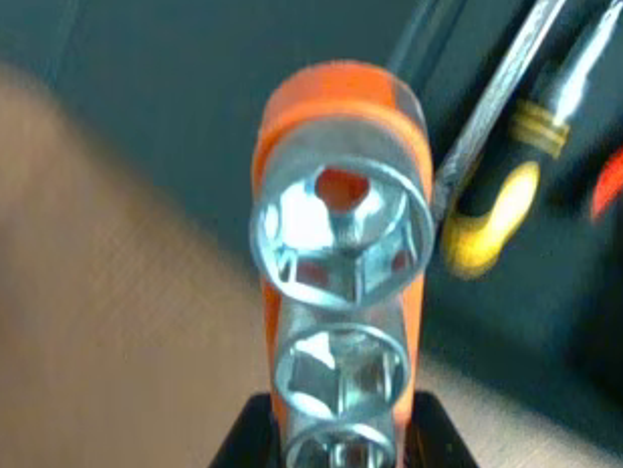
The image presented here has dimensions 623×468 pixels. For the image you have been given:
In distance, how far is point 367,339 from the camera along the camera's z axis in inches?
2.82

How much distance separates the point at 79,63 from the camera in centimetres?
32.7

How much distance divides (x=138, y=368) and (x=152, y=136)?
127 mm

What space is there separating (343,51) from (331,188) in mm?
236

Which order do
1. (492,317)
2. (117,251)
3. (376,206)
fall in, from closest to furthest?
(376,206) < (492,317) < (117,251)

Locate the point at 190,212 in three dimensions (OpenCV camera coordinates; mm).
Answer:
(-60, -11, 332)

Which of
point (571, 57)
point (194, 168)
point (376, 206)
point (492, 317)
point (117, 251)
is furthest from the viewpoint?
point (117, 251)

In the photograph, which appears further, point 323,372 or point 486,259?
point 486,259

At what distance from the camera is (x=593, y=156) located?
275mm

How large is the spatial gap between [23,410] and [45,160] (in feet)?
0.487

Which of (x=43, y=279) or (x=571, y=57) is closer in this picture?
(x=571, y=57)

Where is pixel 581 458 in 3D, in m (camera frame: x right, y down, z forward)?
(0.130, 0.108, 0.313)

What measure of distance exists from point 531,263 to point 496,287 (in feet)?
0.063

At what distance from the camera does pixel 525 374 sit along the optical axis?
0.960 ft

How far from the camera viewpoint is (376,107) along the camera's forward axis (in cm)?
6.9

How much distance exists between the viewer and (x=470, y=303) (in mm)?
305

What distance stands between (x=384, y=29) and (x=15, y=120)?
0.198 meters

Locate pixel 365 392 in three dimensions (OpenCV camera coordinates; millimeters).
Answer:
(6, 17, 73)

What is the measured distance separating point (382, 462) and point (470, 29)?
236 millimetres

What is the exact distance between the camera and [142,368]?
14.27 inches

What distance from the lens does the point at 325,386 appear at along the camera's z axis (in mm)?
74

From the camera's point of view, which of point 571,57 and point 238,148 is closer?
point 571,57

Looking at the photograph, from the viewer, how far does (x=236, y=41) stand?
0.302 m
